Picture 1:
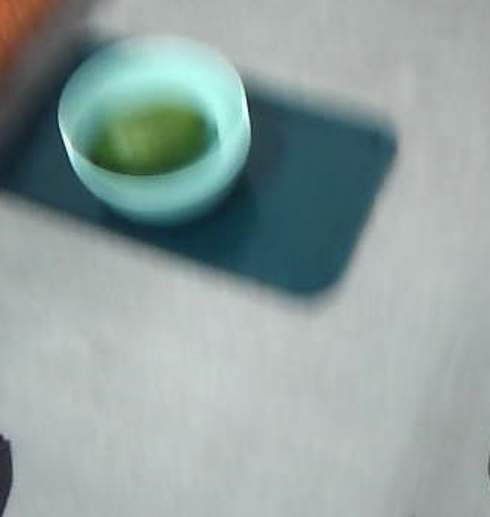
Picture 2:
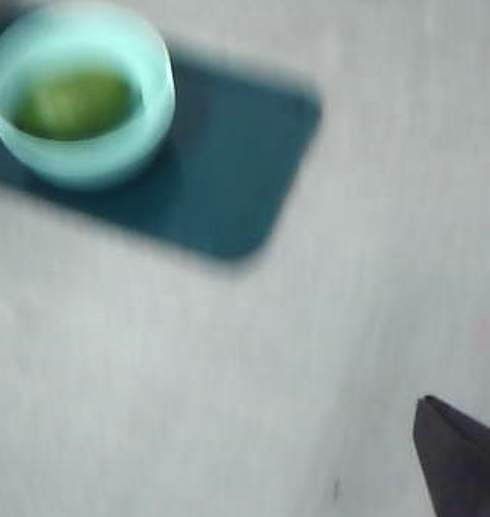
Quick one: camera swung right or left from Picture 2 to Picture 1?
Left.

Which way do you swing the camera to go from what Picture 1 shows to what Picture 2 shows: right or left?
Right.

